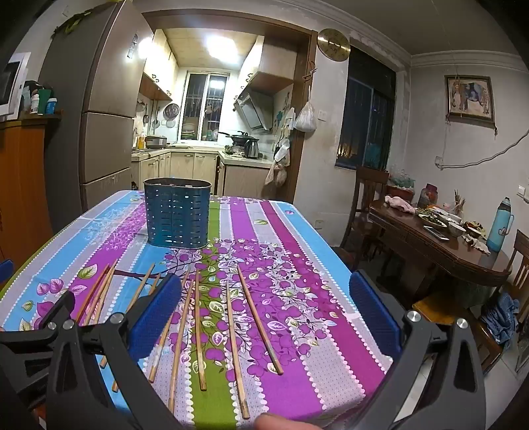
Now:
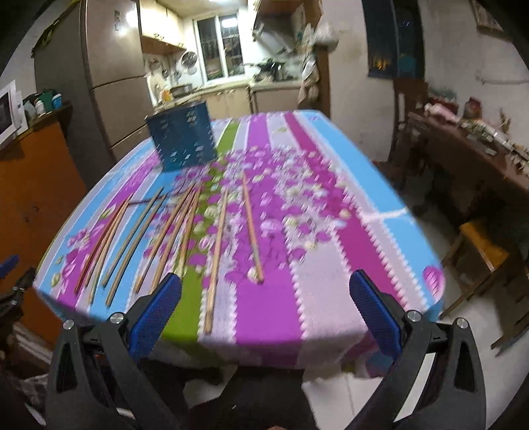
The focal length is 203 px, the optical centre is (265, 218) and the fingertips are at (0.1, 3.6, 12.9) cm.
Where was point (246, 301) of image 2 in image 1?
[272, 389]
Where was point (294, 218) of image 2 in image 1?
[294, 320]
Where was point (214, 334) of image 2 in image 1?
[251, 419]
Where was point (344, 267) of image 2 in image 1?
[340, 357]
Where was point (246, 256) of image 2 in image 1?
[262, 352]
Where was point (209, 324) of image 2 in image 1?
[246, 412]
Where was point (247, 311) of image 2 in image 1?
[275, 397]
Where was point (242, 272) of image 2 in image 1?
[262, 366]
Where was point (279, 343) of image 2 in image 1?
[308, 415]
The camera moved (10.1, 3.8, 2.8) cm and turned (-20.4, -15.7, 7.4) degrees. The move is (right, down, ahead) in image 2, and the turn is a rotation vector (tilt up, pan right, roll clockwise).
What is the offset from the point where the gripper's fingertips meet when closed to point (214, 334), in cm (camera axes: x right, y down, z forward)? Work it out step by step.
Match in image 1: (251, 419)
Lens distortion: too large to triangulate
Depth ≈ 16.1 cm
Right of the camera ≈ -4.8 cm
Down from the camera ≈ 10.7 cm
Offset = (right, down, depth) − fingertips = (-4.8, 10.7, 16.1) − (0.1, 3.6, 12.9) = (-4.9, 7.1, 3.2) cm
Is that point where the fingertips would close? no
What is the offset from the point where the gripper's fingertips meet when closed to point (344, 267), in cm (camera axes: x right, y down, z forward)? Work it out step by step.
Match in image 1: (340, 357)
Lens distortion: too large to triangulate
Depth ≈ 20.0 cm
Right of the camera ≈ 8.4 cm
Down from the camera ≈ 5.2 cm
Offset = (right, down, depth) − fingertips = (8.4, 5.2, 20.0) − (0.1, 3.6, 12.9) = (8.3, 1.6, 7.1) cm
Is that point where the fingertips would close? no
